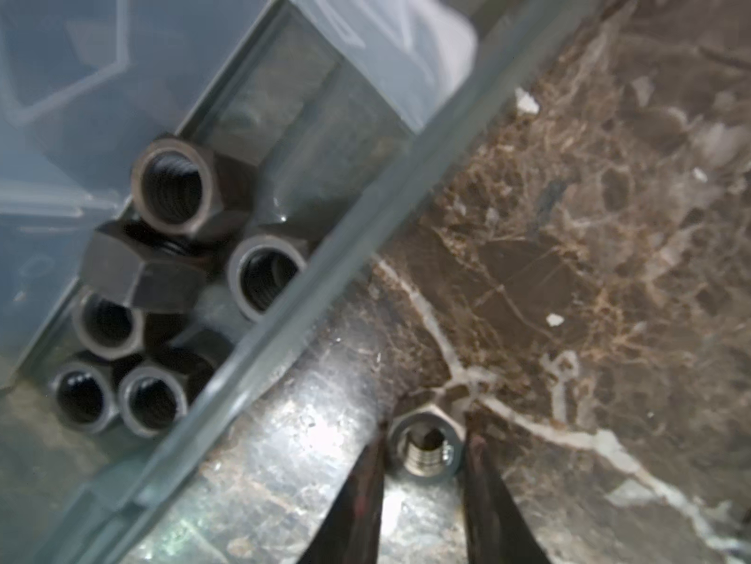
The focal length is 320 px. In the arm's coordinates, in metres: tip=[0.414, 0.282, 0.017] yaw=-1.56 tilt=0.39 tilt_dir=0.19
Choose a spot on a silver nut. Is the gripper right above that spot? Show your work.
Silver nut: at (424, 446)
Spot straight below the gripper: (423, 460)
Error right in the image ≈ 0.000 m
Error up in the image ≈ 0.003 m
Image right, in the arm's axes = (cos(yaw), sin(yaw)) = (cos(-1.56), sin(-1.56)) = (0.011, -1.000)
Image up, in the arm's axes = (-sin(yaw), cos(yaw)) = (1.000, 0.011)
Move = error right * image right + error up * image up = 0.000 * (0.011, -1.000) + 0.003 * (1.000, 0.011) = (0.003, 0.000) m
Target = tip + move = (0.414, 0.282) + (0.003, 0.000) = (0.417, 0.282) m
Distance to move = sqrt(0.003^2 + 0.000^2) = 0.003 m
Lined up (within 0.02 m)? 0.003 < 0.02, so yes
